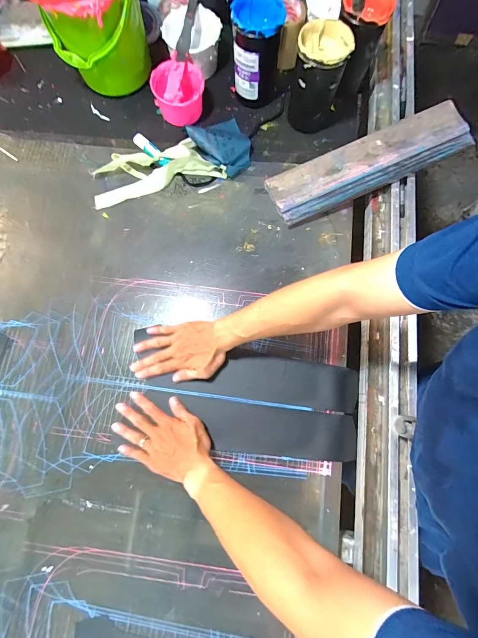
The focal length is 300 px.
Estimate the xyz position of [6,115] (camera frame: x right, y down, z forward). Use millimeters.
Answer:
(-571, -499, 734)

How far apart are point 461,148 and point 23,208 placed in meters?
0.963

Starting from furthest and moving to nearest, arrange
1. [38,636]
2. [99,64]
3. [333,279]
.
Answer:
[99,64]
[38,636]
[333,279]

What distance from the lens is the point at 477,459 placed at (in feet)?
0.897

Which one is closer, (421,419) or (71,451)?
(421,419)

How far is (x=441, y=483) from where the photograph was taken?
1.101ft

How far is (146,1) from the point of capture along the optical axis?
31.77 inches

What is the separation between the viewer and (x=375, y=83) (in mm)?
730

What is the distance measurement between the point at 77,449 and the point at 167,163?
2.006 ft

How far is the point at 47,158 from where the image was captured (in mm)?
698

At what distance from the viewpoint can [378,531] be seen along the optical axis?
1.729 ft

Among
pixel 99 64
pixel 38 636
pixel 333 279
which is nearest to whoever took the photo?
pixel 333 279

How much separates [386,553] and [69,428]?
2.001ft

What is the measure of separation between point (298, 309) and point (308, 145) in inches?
18.95

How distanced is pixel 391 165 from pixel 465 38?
6.096 ft

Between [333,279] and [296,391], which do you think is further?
[296,391]

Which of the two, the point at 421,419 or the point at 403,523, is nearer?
the point at 421,419

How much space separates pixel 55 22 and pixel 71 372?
0.697 meters

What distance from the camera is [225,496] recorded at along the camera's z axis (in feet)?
1.362

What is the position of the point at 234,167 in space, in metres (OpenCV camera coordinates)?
(-0.011, -0.338, 0.668)

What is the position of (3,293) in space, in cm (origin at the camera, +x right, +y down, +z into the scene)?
(-48.9, -5.3, 62.0)

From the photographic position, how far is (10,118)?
2.404ft

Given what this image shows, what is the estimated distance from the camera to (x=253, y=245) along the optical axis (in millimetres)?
644
